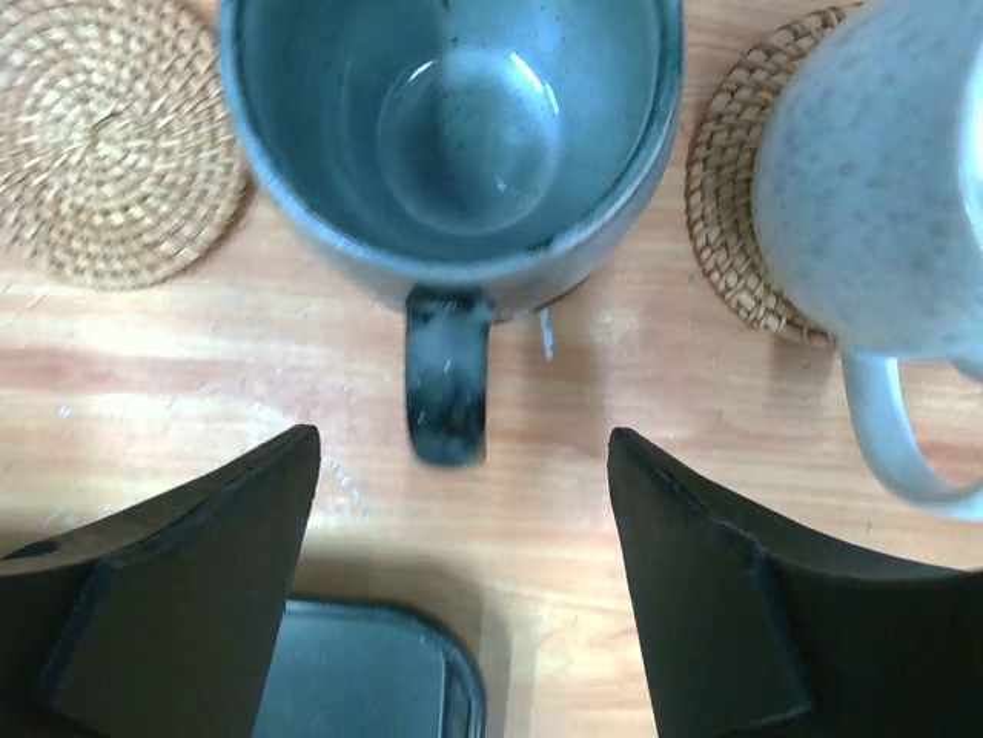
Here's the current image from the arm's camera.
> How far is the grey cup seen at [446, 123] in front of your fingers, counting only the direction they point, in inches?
Looks like 3.8 inches.
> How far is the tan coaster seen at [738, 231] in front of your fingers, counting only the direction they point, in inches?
Looks like 3.0 inches.
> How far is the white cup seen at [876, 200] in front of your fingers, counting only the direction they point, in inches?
Looks like 0.8 inches.
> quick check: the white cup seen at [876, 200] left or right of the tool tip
My answer: right.
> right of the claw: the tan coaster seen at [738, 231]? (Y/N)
Y
